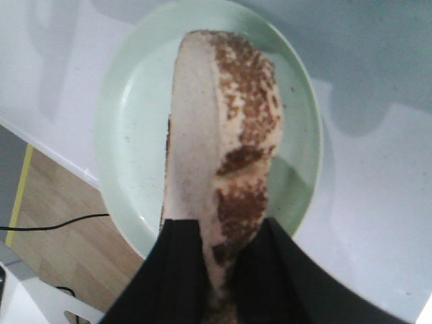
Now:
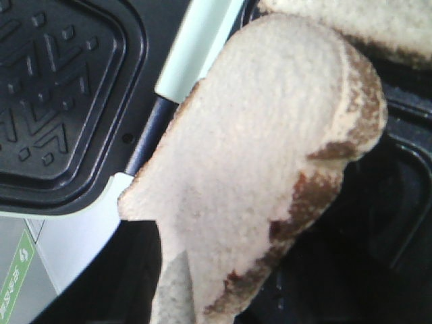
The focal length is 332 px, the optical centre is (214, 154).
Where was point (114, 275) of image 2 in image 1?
on the gripper
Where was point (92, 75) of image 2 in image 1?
out of view
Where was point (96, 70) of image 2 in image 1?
out of view
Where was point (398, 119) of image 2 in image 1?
out of view
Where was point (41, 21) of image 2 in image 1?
out of view
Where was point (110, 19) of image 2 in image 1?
out of view
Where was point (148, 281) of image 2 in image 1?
on the gripper
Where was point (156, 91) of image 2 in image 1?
out of view
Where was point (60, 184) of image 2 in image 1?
out of view
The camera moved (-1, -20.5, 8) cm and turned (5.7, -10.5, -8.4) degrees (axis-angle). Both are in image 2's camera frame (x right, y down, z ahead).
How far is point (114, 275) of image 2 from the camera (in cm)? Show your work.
Same point in image 1: it moves with the camera, so can't triangulate
Estimated depth ≈ 8.9 cm
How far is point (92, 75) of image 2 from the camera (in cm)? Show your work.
Same point in image 1: out of view, so can't triangulate
Estimated depth ≈ 17.2 cm
